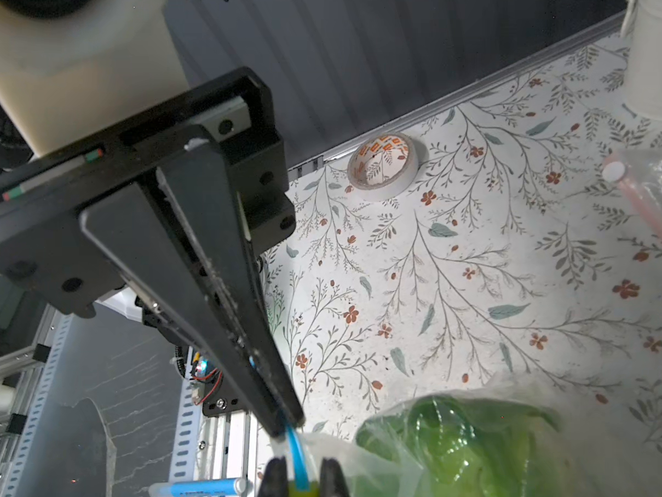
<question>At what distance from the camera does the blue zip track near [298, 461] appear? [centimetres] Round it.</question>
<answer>9</answer>
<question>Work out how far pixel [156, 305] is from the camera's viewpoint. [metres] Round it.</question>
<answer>0.11</answer>
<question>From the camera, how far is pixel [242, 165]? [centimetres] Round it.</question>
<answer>14</answer>
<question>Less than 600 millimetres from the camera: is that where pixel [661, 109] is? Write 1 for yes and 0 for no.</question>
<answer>1</answer>
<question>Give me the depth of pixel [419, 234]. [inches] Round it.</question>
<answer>17</answer>
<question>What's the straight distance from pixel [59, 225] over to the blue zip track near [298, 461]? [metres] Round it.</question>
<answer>0.09</answer>
